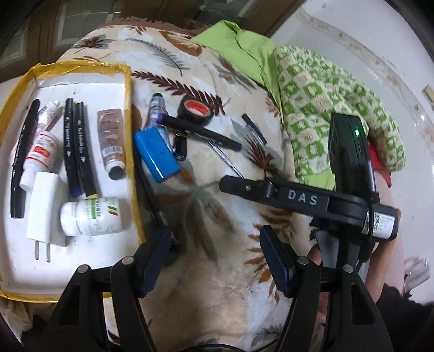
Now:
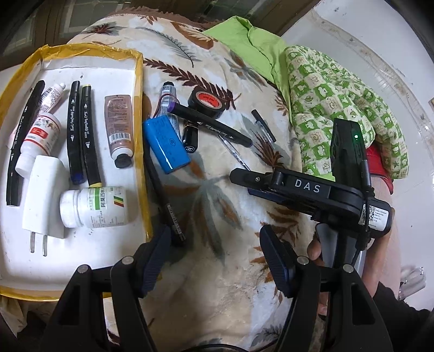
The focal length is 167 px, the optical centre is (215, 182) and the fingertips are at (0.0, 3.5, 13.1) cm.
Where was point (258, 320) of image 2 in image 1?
[254, 320]
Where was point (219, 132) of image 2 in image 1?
[209, 139]
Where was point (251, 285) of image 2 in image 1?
[245, 285]
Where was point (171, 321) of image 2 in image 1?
[167, 321]
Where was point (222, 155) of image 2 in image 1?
[212, 161]
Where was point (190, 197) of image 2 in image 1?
[181, 203]
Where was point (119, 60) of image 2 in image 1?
[109, 74]
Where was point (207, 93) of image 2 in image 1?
[195, 101]
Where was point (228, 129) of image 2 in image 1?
[217, 136]
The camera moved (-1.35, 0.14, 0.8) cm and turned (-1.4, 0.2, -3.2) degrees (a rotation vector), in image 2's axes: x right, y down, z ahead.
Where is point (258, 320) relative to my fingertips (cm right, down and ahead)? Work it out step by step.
Same point in image 1: (254, 320)
Lens distortion: too large to triangulate
Estimated depth ≈ 14.1 cm
Right of the camera ≈ 5.0 cm
Down from the camera ≈ 16.2 cm
Offset = (right, down, depth) − fingertips = (5.0, 16.2, 14.1) − (0.0, 3.5, 13.1) = (5.0, 12.7, 1.0) cm
Would the fingertips close on that exact spot? no
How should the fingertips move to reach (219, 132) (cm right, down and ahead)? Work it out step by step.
Same point in image 1: (209, 139)
Lens distortion: small
With the camera's turn undone = (209, 139) rotated by (1.4, -0.2, 3.2) degrees = (211, 134)
Parallax in x = 211 − 219 = -8 px, too small to triangulate
Estimated depth ≈ 22.6 cm
Right of the camera ≈ 0.6 cm
Down from the camera ≈ -7.1 cm
Offset = (right, down, depth) − fingertips = (0.6, -7.1, 22.6) − (0.0, 3.5, 13.1) = (0.6, -10.6, 9.5) cm
Would the fingertips close on that exact spot? no
